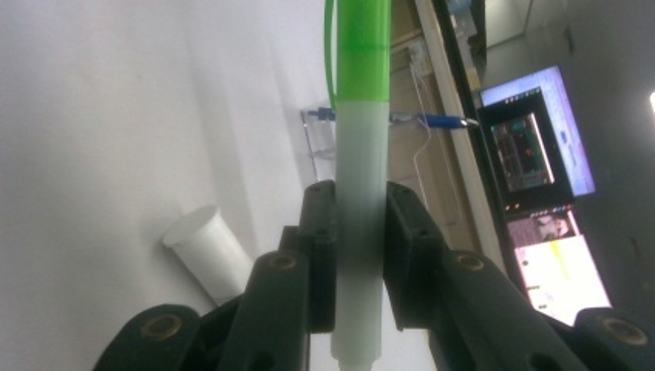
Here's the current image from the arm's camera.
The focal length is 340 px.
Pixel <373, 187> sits 87 mm from the camera.
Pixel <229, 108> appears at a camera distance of 209 mm.
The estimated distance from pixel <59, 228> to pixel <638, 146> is 4572 mm.
